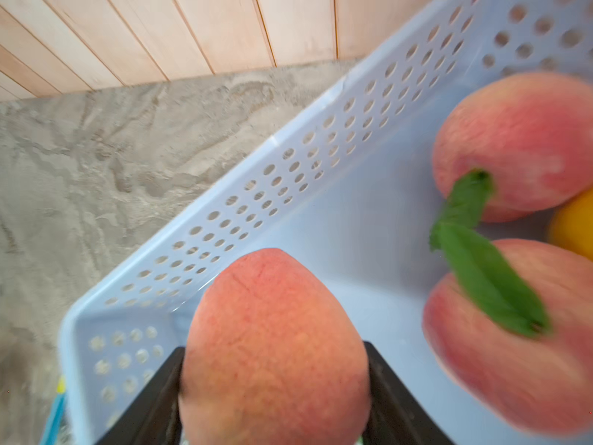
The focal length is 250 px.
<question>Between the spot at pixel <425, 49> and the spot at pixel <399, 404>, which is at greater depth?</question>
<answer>I'd go with the spot at pixel <425, 49>.</answer>
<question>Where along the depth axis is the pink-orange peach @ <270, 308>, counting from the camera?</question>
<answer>I'd say 79 mm.</answer>
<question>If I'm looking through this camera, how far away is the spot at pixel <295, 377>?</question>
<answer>That's 70 mm.</answer>
